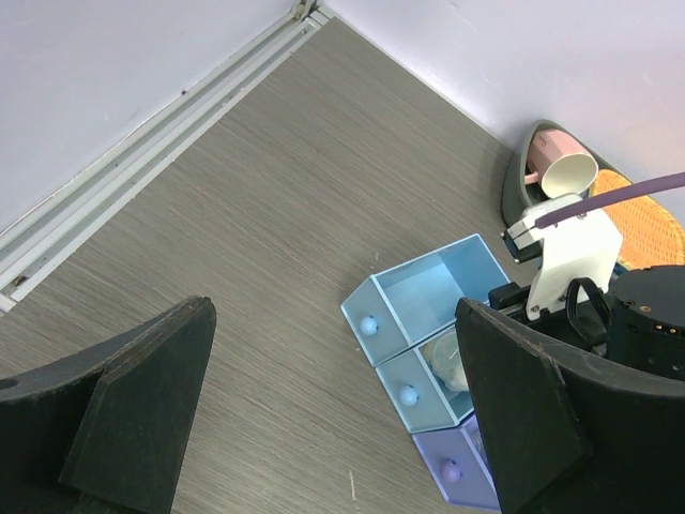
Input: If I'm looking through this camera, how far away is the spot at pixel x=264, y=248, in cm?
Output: About 43.9 centimeters from the camera.
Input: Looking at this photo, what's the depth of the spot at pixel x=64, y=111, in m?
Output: 0.363 meters, roughly.
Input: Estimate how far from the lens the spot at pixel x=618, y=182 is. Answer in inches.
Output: Maybe 27.0 inches.
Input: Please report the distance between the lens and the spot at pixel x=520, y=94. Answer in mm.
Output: 698 millimeters, roughly.
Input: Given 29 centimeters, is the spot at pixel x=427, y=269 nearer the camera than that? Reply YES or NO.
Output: NO
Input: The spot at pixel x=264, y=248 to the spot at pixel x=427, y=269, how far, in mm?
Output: About 200 millimeters apart.
